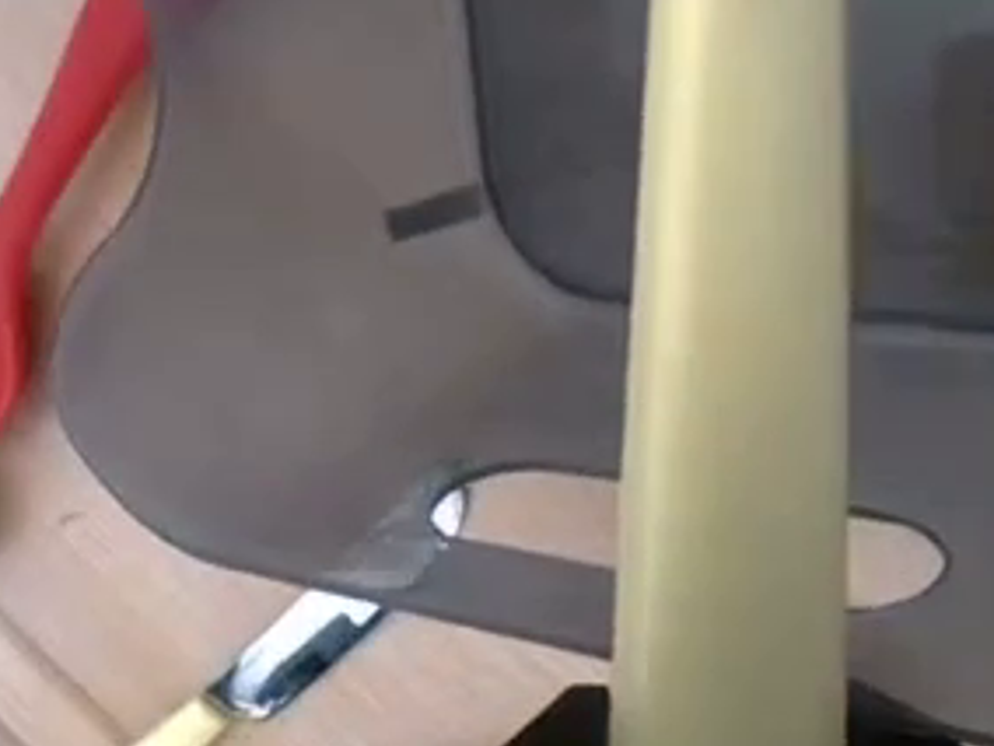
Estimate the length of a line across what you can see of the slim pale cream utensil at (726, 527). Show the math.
Physical span: about 1.7 cm
Endpoints: (622, 527), (846, 529)
Apparent span = sqrt((846 - 622)^2 + (529 - 527)^2) = 224 px
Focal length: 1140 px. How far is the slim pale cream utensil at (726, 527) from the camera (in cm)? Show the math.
Distance = focal length * physical span / apparent span = 1140 * 1.7 / 224 = 8.7 cm
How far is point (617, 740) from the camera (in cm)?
8.8
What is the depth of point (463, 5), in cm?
17.5
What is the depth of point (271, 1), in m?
0.192
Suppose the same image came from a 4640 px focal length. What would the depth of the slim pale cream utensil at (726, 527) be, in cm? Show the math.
Distance = focal length * physical span / apparent span = 4640 * 1.7 / 224 = 35.2 cm
